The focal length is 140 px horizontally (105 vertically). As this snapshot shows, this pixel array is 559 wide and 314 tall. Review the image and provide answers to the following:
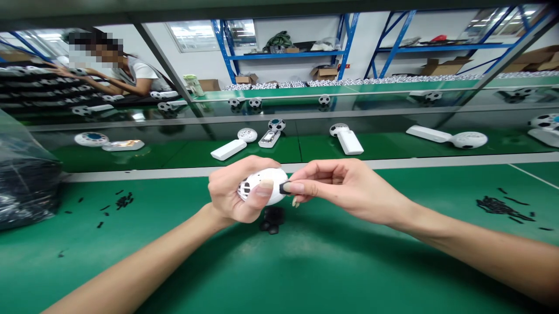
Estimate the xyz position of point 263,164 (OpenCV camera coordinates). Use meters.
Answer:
(-0.022, 0.013, 0.145)

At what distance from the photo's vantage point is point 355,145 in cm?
39.6

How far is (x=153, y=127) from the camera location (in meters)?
1.206

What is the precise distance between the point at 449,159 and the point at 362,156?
0.228 metres

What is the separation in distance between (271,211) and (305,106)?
2.595 feet

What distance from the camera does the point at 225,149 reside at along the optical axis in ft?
1.338

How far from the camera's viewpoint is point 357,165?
5.71 inches

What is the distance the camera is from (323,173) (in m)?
0.173

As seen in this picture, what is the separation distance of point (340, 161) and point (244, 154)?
1.260 ft

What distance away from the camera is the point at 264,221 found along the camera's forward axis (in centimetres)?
24.9

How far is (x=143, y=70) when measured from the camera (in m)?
0.962

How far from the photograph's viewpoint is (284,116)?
0.821 meters

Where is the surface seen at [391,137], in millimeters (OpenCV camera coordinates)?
(367, -79, 462)

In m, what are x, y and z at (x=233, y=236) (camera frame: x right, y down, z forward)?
(-0.086, 0.187, 0.234)

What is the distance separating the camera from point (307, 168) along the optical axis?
0.514ft

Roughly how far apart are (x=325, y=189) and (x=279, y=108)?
83.6 cm
